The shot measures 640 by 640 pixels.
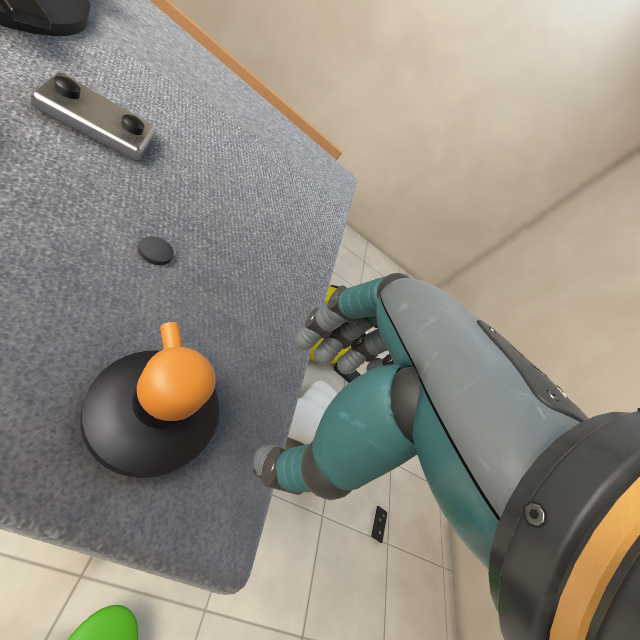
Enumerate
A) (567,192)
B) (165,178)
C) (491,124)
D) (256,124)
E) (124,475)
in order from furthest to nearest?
(567,192) → (491,124) → (256,124) → (165,178) → (124,475)

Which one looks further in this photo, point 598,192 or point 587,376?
point 598,192

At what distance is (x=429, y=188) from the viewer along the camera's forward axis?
1998 mm

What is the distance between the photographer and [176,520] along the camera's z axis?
0.294m

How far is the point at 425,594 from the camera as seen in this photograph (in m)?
1.197

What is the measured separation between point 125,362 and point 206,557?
0.191m

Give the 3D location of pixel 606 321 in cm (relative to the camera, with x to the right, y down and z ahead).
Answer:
(116.8, 0.6, 134.6)

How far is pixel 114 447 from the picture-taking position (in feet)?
0.901

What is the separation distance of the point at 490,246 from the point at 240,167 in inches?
79.66

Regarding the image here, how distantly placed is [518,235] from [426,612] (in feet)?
6.553

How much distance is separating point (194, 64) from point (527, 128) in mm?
1712

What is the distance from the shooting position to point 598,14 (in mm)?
1379

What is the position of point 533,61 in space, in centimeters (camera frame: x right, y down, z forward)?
(98.1, -118.8, 151.7)

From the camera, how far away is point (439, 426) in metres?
0.080

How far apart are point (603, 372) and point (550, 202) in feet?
3.745

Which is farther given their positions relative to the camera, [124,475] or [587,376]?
[587,376]

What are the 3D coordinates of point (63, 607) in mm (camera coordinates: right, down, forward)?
(-535, 600, 689)

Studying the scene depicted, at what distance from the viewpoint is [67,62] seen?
50.0 centimetres

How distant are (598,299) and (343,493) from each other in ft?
5.820

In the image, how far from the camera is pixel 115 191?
1.421 feet

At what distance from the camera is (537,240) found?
75.05 inches

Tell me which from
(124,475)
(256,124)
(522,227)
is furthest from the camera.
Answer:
(522,227)

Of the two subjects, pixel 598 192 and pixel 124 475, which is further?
pixel 598 192
